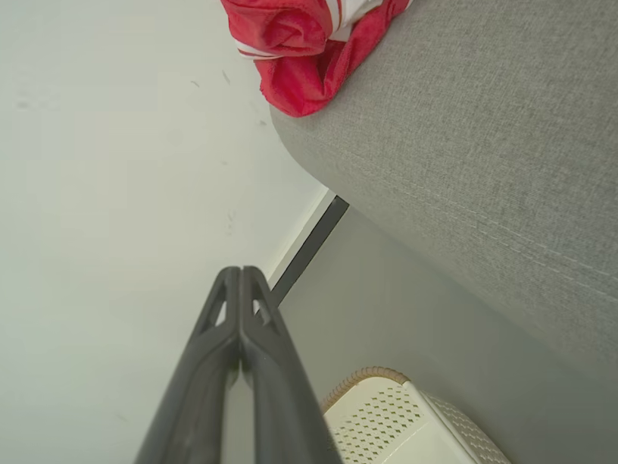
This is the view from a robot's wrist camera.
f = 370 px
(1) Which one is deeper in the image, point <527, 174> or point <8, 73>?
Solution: point <8, 73>
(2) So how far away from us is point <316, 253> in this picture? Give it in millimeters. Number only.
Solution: 815
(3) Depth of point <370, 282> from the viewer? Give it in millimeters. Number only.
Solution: 680
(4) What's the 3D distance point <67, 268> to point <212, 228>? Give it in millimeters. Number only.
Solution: 280
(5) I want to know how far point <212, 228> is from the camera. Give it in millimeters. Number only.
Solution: 697
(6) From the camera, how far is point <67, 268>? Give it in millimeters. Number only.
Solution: 623
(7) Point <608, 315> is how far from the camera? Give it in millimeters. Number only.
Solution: 164
